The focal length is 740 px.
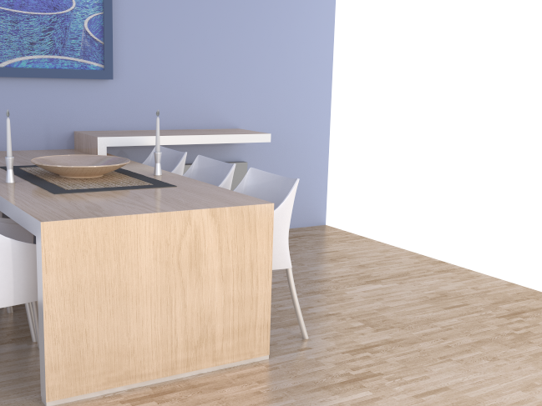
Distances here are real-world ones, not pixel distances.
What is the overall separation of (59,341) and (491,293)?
8.94ft

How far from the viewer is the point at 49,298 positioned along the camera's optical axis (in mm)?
2748

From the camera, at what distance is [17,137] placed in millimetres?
4876

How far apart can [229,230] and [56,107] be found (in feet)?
7.78

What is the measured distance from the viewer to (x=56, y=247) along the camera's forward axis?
273 cm

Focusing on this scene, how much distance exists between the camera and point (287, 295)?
4313 millimetres

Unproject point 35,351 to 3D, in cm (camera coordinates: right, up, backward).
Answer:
(-107, -67, -336)

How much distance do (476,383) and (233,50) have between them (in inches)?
132

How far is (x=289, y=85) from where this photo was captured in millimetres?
5947

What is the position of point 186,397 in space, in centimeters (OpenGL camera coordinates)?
(-33, -77, -293)

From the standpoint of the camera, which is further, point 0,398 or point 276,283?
point 276,283

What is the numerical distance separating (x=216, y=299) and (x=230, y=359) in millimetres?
293

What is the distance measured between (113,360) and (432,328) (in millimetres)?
1712

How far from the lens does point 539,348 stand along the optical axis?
3.56 metres

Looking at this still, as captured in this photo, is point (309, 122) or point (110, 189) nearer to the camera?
point (110, 189)

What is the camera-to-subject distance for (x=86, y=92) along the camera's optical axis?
507 cm

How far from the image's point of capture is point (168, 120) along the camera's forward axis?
5.43 metres

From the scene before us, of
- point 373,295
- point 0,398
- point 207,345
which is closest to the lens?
point 0,398

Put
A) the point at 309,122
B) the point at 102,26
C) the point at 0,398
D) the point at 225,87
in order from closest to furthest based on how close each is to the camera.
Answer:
1. the point at 0,398
2. the point at 102,26
3. the point at 225,87
4. the point at 309,122

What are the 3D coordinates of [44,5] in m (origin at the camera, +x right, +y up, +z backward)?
(-1.44, 1.26, -4.77)

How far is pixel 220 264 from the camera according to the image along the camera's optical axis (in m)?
3.12

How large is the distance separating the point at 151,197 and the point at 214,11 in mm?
2635

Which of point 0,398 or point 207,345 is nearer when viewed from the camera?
point 0,398
